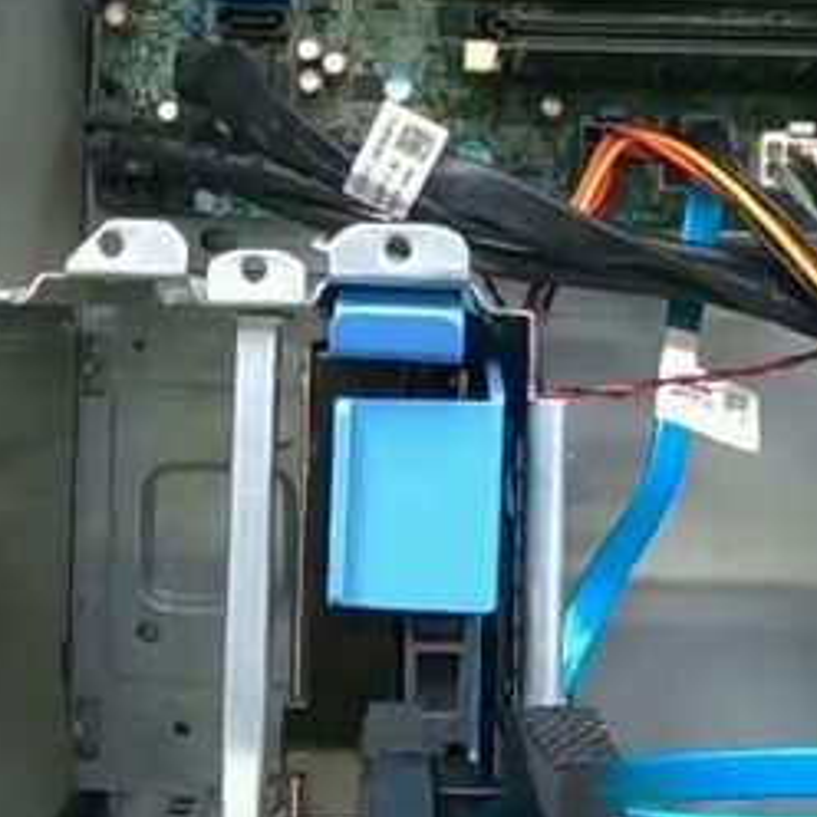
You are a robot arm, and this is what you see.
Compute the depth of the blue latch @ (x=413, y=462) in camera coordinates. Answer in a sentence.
The blue latch @ (x=413, y=462) lies at roughly 16.3 cm from the camera.
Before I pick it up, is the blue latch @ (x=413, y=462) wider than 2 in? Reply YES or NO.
NO
